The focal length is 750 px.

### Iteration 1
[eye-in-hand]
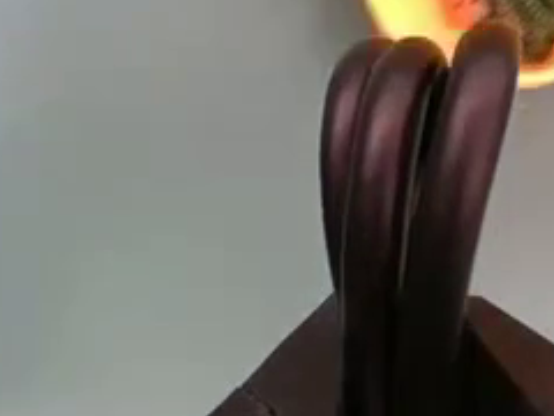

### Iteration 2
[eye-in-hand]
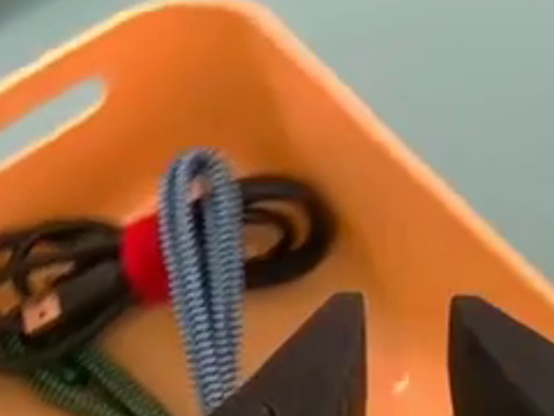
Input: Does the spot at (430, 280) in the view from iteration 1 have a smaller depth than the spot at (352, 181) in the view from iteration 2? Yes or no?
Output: Yes
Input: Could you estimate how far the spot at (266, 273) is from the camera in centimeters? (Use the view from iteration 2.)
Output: 26.8 cm
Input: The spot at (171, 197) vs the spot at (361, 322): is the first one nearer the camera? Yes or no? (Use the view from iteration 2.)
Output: No
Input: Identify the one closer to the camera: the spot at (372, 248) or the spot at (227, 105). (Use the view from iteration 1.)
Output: The spot at (372, 248)
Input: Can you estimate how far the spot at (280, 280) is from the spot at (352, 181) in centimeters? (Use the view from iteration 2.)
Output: 5.0 cm
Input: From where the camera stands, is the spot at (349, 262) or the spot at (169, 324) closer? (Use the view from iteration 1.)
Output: The spot at (349, 262)
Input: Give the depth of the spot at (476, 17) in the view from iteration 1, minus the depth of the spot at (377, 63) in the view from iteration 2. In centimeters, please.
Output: -7.5 cm
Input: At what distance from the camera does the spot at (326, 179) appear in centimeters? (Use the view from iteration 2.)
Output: 25.7 cm
